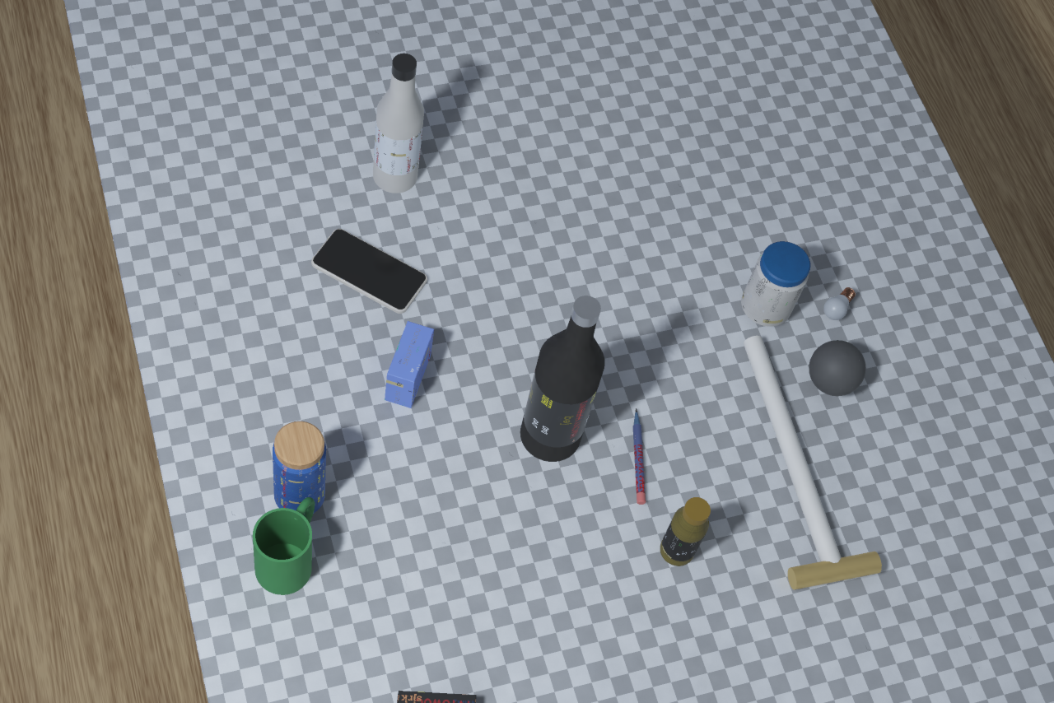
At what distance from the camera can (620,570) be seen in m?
1.934

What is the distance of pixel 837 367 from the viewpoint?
2.035 metres

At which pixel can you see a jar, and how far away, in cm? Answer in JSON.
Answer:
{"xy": [776, 283], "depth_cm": 204.5}

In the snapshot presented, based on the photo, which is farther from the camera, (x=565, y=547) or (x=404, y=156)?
(x=404, y=156)

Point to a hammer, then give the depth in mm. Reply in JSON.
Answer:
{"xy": [804, 486], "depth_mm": 1991}

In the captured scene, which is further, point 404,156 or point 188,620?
point 188,620

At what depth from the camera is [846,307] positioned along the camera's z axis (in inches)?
83.98

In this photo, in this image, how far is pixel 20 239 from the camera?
10.284ft

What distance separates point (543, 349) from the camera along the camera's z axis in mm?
1848

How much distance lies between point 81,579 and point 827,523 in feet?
4.662

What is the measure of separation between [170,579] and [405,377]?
106.1 centimetres

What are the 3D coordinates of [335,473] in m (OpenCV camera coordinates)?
(-0.230, 0.147, 1.952)

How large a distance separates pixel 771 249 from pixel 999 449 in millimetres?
390

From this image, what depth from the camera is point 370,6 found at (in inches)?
91.52

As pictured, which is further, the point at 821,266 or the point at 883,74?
the point at 883,74

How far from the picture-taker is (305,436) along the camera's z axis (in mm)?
1814

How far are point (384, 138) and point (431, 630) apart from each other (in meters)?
0.631

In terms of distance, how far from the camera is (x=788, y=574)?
6.396 ft

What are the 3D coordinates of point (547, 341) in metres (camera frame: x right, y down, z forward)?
(0.024, -0.012, 1.850)
